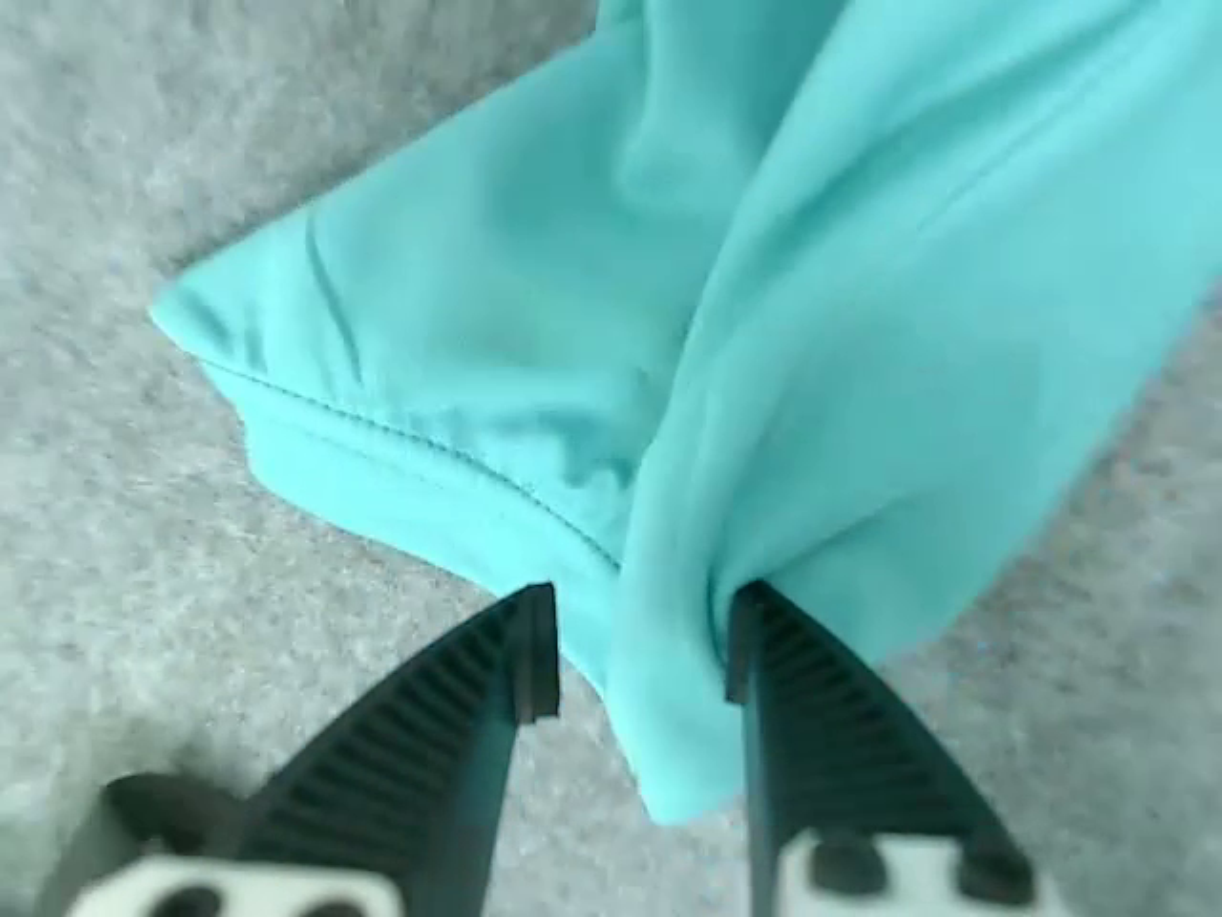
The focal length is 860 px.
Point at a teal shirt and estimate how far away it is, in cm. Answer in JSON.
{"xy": [783, 291], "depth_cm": 14.6}
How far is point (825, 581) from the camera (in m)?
0.158
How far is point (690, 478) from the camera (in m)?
0.148
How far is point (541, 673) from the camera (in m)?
0.123
